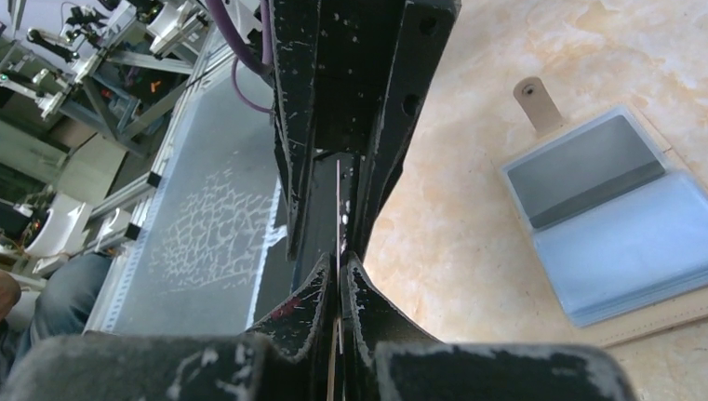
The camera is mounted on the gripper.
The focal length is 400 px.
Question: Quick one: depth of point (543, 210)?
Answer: 28.4 centimetres

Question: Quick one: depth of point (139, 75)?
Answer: 337.0 centimetres

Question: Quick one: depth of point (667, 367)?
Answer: 21.1 centimetres

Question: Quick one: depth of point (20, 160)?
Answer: 454.1 centimetres

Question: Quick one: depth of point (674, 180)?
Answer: 24.3 centimetres

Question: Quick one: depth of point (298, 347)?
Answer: 6.7 centimetres

